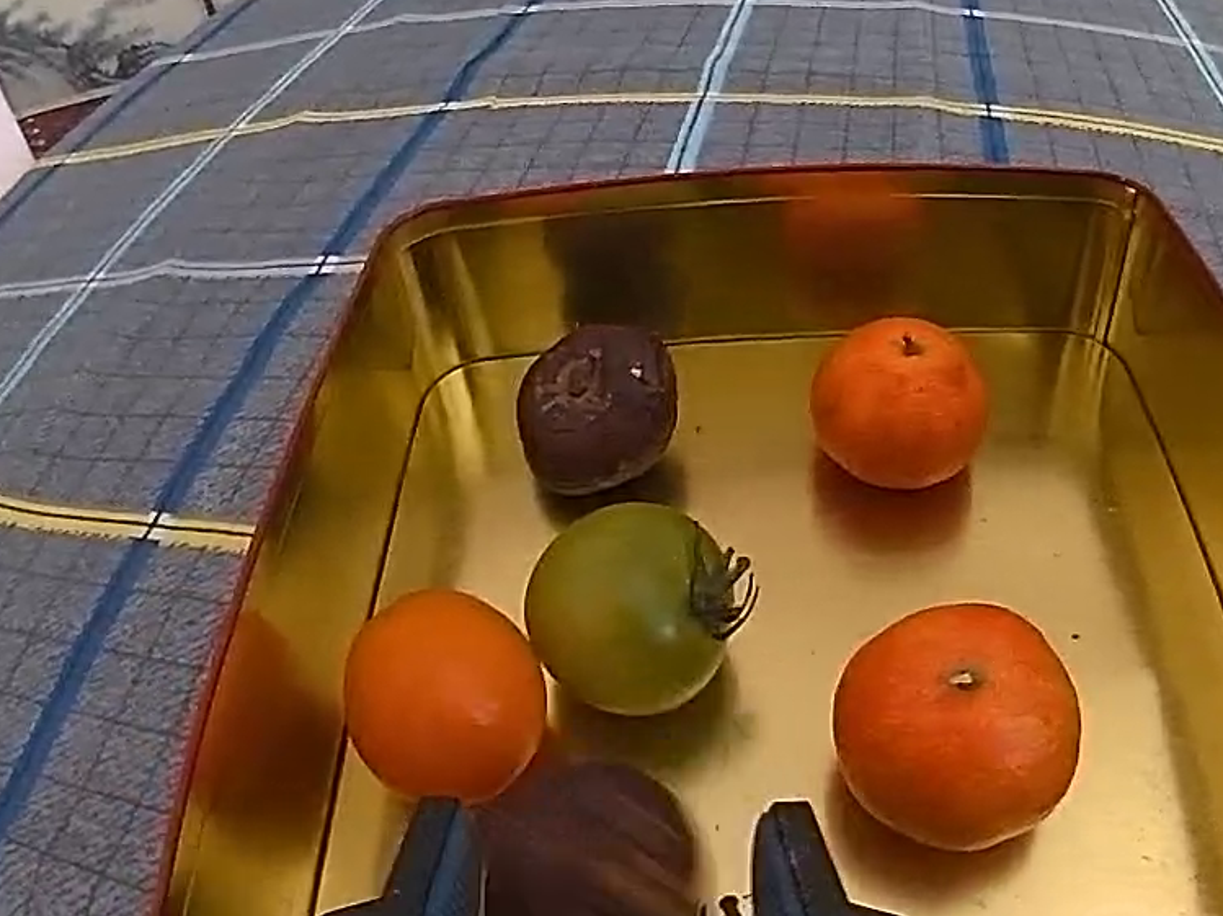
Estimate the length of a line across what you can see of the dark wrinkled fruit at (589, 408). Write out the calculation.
Physical size ≈ 3.4 cm
Endpoints: (517, 426), (674, 387)
Size in pixels = sqrt((674 - 517)^2 + (426 - 387)^2) = 162 px
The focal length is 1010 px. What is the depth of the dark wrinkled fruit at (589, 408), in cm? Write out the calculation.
Depth = focal length * physical size / size in pixels = 1010 * 3.4 / 162 = 21.2 cm
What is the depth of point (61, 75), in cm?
134.1
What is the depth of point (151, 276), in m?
0.318
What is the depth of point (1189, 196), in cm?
27.3
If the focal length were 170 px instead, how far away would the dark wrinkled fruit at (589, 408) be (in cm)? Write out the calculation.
Depth = focal length * physical size / size in pixels = 170 * 3.4 / 162 = 3.6 cm
